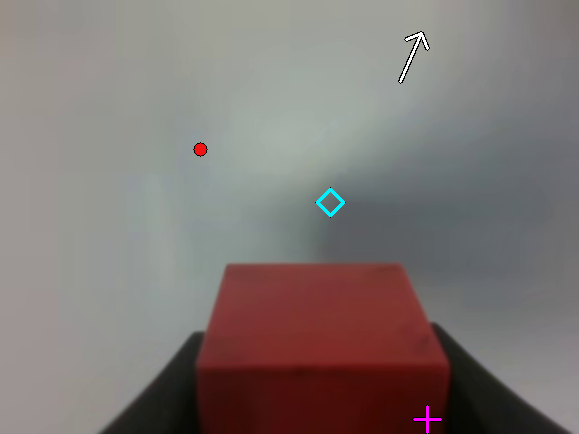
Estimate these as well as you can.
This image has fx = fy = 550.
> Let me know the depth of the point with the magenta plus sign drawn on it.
9.9 cm
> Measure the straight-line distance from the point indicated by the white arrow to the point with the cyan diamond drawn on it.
5.7 cm
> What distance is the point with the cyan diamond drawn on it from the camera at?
17.6 cm
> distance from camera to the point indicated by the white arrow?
16.2 cm
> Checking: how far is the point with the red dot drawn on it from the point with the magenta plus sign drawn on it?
11.5 cm
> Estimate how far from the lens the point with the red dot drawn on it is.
18.2 cm
